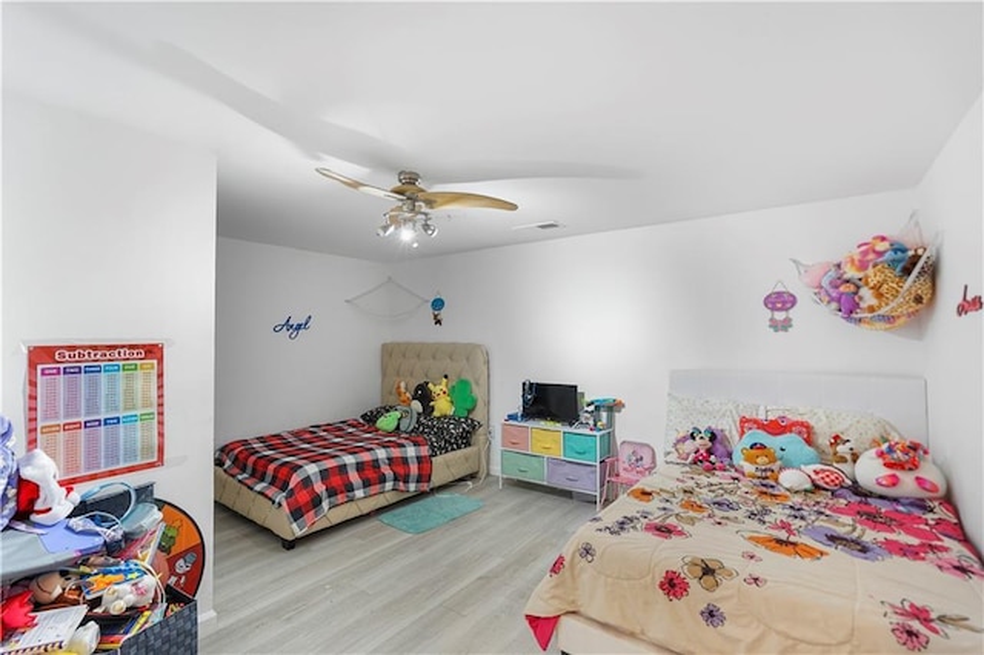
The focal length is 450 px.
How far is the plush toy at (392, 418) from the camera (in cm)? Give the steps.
Endpoints: (376, 428), (409, 411)
Real size: about 38.3 cm
Size in the image = sqrt((409 - 376)^2 + (428 - 411)^2) = 37 px
Depth = focal length * real size / size in the image = 450 * 38.3 / 37 = 465.8 cm
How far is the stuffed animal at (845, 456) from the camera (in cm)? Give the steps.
Endpoints: (842, 434), (850, 479)
Real size: about 28.2 cm
Size in the image = sqrt((850 - 842)^2 + (479 - 434)^2) = 46 px
Depth = focal length * real size / size in the image = 450 * 28.2 / 46 = 275.9 cm
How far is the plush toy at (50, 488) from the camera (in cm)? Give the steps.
Endpoints: (40, 448), (40, 524)
Real size: about 24.6 cm
Size in the image = 524 - 448 = 76 px
Depth = focal length * real size / size in the image = 450 * 24.6 / 76 = 145.7 cm
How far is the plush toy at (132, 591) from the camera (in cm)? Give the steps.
Endpoints: (100, 605), (157, 587)
Real size: about 17.9 cm
Size in the image = sqrt((157 - 100)^2 + (605 - 587)^2) = 60 px
Depth = focal length * real size / size in the image = 450 * 17.9 / 60 = 134.2 cm
